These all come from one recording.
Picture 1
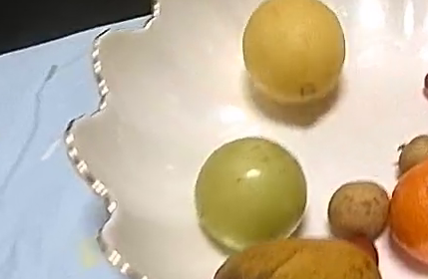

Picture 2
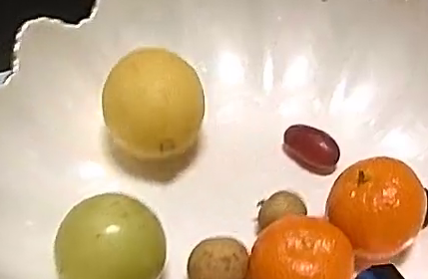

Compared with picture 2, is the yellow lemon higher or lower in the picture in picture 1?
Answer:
Higher
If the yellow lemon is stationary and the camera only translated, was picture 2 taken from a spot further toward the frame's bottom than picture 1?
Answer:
No
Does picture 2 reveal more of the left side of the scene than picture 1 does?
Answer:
No
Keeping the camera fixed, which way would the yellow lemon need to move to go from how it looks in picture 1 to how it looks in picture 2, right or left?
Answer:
Left
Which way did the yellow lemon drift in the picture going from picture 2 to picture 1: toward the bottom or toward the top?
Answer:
Toward the top
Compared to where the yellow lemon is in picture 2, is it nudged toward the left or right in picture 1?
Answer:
Right
